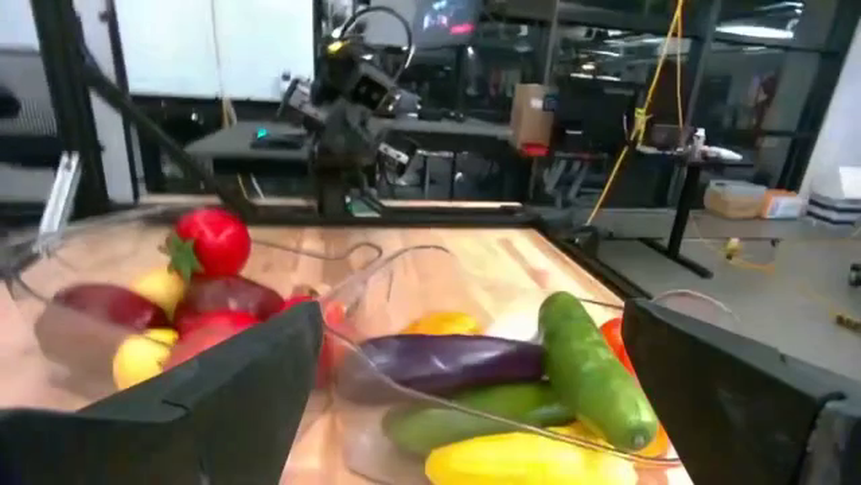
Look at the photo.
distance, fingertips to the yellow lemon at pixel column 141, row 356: 0.29m
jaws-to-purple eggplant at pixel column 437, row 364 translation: 0.01m to the left, 0.11m down, 0.14m forward
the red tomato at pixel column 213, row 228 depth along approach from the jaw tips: 0.27m
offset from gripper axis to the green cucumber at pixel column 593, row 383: 0.07m to the right, 0.09m down
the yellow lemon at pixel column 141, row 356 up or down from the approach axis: Down
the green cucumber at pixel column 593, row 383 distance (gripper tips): 0.14m
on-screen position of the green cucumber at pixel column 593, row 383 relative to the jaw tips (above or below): Below
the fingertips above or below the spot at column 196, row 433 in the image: Above
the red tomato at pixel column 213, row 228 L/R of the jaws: Left
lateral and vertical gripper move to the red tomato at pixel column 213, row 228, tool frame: 0.21m to the left, 0.07m down
